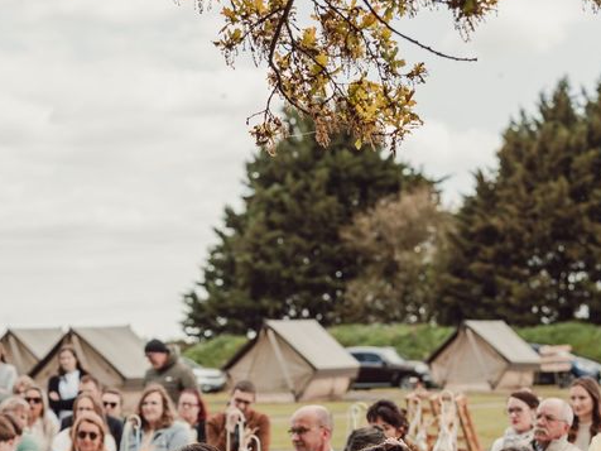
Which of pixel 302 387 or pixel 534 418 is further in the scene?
pixel 302 387

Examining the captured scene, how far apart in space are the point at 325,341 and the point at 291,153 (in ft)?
96.1

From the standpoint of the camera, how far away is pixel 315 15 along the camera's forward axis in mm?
6133

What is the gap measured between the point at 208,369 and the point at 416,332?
932 cm

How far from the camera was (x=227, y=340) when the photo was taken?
52.7m

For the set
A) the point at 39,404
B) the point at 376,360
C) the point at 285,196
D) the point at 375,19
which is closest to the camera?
the point at 375,19

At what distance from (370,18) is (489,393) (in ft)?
102

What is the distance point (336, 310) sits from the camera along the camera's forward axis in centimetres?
6148

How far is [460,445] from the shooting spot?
55.8ft

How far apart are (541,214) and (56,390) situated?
40.1m

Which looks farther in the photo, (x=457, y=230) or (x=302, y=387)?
(x=457, y=230)

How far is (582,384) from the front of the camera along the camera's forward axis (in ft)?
30.7

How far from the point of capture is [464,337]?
37.4 metres

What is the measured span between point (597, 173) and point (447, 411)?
132ft

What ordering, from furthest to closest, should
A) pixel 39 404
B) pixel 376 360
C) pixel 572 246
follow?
1. pixel 572 246
2. pixel 376 360
3. pixel 39 404

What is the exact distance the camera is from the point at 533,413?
375 inches

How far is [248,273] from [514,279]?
1533 cm

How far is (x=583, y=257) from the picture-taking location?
51.8 metres

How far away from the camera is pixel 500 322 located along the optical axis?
3913 centimetres

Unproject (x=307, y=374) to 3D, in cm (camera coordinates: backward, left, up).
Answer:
(-3287, -19, -411)

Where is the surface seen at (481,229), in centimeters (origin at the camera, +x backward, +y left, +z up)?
(-5349, -815, -17)

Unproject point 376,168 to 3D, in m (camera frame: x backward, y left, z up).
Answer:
(-63.56, -4.09, 3.04)

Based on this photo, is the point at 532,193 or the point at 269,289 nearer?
the point at 532,193
